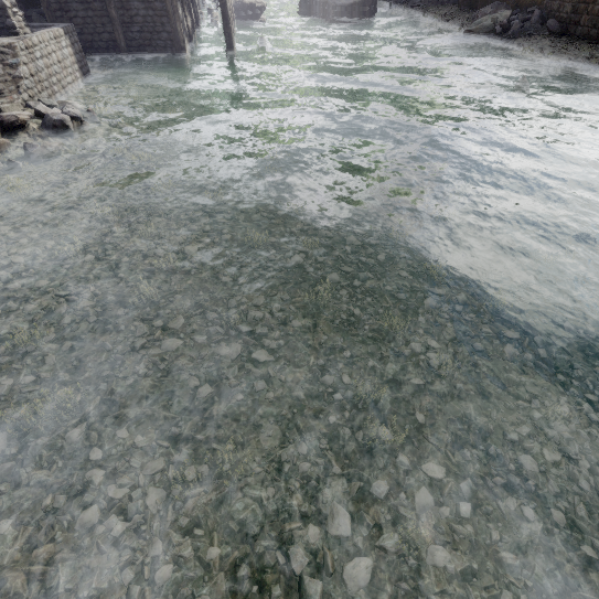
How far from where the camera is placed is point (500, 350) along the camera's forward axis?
470 cm

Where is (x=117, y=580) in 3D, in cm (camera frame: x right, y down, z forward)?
(-147, 228, 285)

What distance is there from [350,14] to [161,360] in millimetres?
35104

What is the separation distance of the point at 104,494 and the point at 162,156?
27.1 feet

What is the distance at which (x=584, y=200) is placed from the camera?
7.67 m

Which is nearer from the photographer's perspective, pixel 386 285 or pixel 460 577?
pixel 460 577

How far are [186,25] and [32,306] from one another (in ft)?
64.2

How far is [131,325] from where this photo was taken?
4.88 metres

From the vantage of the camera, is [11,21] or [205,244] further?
[11,21]

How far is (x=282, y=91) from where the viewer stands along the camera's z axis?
48.3 ft

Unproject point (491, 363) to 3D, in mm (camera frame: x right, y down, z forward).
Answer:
(2549, 852, 4541)

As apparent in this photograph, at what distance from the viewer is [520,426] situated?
3.85m

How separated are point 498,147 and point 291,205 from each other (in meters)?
7.07

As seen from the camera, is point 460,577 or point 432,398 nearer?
point 460,577

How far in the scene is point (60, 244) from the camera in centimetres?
625

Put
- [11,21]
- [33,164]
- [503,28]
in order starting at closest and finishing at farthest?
[33,164] < [11,21] < [503,28]

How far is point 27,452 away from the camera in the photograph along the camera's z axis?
3606 millimetres

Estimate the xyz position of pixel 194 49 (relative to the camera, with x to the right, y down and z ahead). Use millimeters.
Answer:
(-5498, -13228, 19430)

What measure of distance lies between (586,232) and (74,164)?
1125 centimetres

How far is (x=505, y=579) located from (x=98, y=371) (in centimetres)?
469

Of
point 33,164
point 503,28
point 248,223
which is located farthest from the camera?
point 503,28

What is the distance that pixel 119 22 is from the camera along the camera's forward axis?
16.3m

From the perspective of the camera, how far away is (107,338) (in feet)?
15.6
